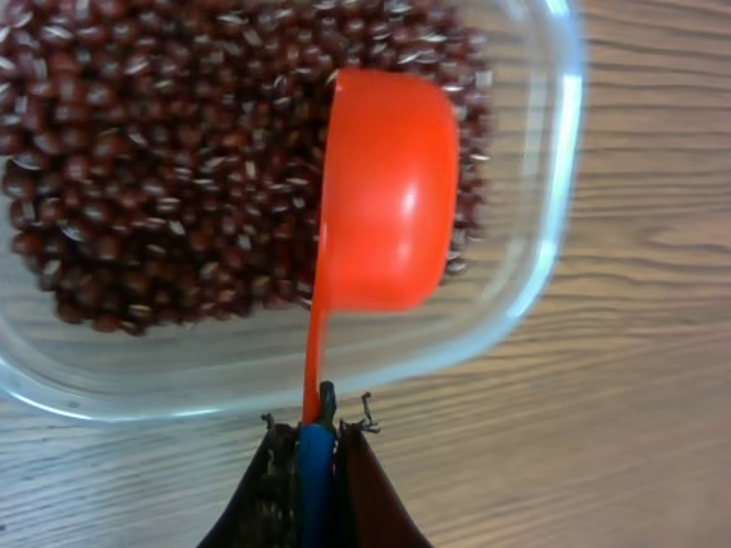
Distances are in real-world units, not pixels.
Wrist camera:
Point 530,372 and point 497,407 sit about 26 mm from each other.
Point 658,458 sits 353 mm from the camera.
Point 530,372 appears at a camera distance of 274 mm.
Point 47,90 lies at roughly 128 mm from the camera.
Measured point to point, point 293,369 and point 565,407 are 173 mm apart.
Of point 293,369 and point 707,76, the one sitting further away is point 707,76.
